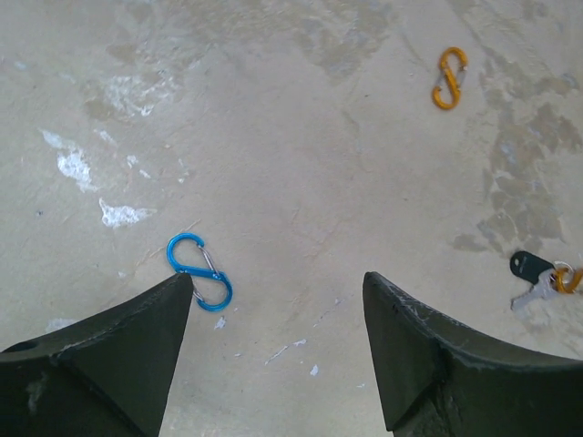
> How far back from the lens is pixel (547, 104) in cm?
roughly 30.9 cm
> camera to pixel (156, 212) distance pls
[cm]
roughly 21.1 cm
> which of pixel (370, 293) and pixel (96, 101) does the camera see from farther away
pixel (96, 101)
